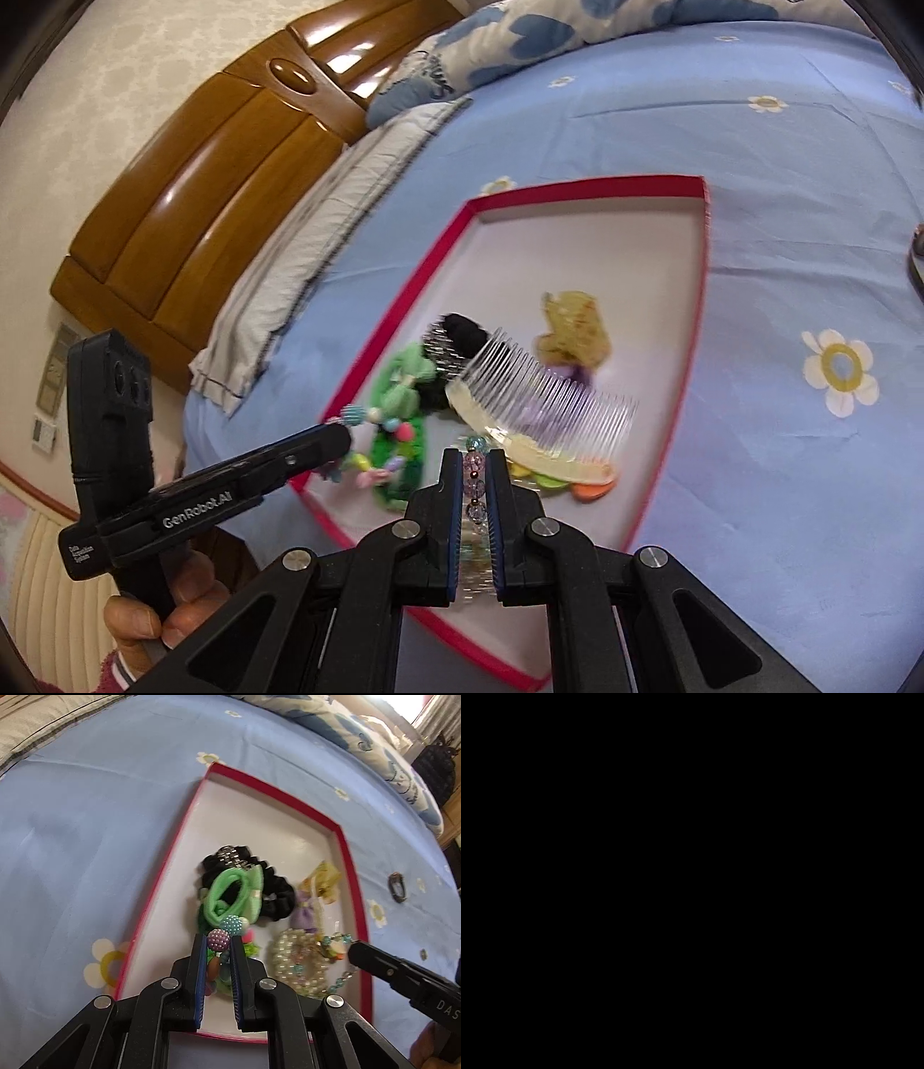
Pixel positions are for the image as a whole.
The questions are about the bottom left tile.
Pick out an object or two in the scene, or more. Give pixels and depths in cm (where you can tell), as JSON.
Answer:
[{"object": "black scrunchie", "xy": [277, 896], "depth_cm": 19.1}, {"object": "pearl bracelet", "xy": [294, 965]}, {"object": "green hair tie", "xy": [227, 896]}, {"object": "colourful bead bracelet", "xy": [220, 939]}, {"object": "red-rimmed white tray", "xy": [343, 843], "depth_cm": 28.4}]

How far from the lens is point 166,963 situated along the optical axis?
5.40 inches

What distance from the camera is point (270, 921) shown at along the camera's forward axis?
0.189 metres

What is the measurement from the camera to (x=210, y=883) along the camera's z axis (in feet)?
0.558

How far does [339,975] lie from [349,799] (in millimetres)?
421

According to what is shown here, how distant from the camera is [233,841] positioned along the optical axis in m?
0.227

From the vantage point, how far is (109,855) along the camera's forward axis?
0.163 metres

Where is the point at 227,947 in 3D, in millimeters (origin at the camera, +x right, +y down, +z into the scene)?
(-2, 36, 119)

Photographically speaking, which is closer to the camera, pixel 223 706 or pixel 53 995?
pixel 53 995

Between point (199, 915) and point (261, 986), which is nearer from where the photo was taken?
point (261, 986)

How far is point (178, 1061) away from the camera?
0.343 ft

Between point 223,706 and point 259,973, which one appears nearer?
point 259,973

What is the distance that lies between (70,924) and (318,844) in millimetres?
301

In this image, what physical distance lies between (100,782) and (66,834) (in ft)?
0.278

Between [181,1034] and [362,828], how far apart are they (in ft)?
1.498

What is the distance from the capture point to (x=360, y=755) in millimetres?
672

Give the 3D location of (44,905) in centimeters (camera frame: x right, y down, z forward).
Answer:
(-13.6, 1.7, 11.9)

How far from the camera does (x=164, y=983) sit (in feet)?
0.246
